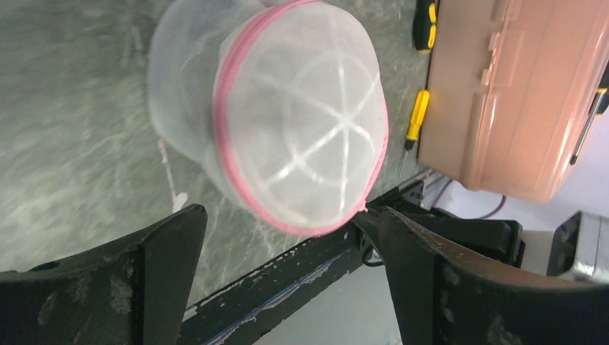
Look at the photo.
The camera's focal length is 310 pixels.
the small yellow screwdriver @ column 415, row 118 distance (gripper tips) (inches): 17
